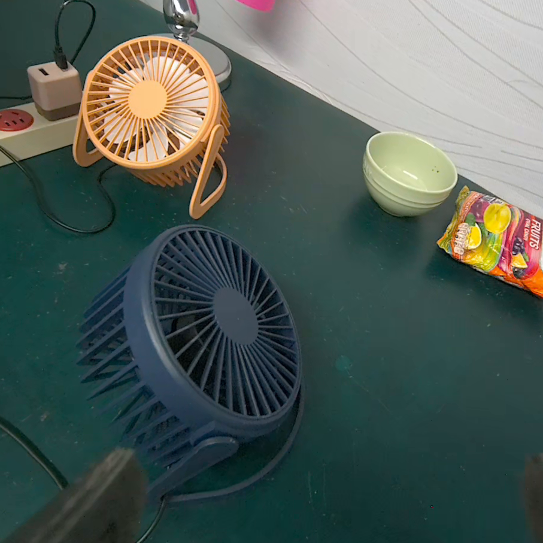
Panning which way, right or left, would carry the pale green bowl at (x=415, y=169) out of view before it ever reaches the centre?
left
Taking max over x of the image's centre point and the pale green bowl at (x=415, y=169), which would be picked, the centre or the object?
the object
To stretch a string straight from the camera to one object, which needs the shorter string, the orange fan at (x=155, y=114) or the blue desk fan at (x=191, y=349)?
the blue desk fan
